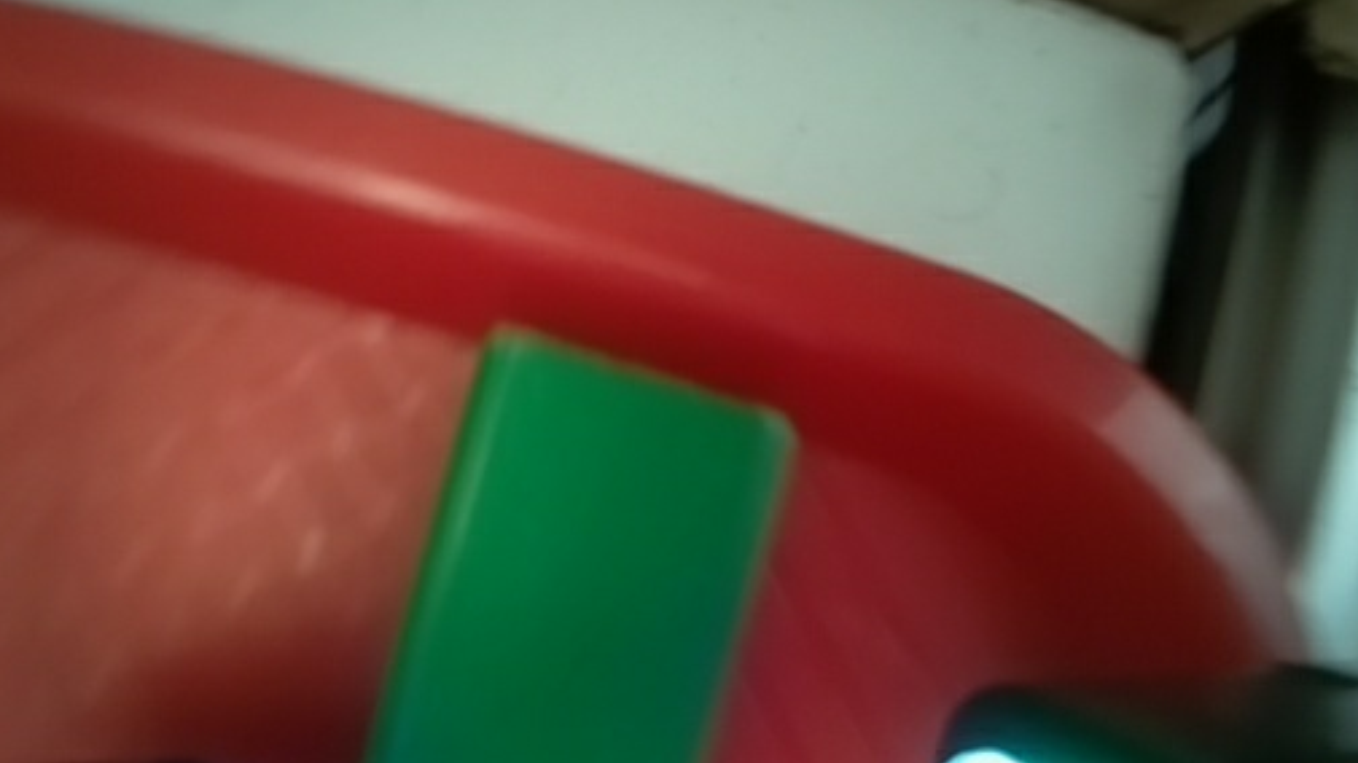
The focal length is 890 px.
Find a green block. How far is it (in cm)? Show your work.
Pixel: (592, 565)
Edges: (394, 668), (704, 756)
Size in the image = √((704 − 394)² + (756 − 668)²) = 322 px
Physical size ≈ 2.9 cm
Distance from the camera = focal length × physical size ÷ size in the image = 890 × 2.9 ÷ 322 = 8.0 cm
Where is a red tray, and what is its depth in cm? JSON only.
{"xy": [55, 208], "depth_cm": 8.8}
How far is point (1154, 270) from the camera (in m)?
0.106
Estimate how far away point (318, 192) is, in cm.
8.2
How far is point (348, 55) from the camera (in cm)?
9.5
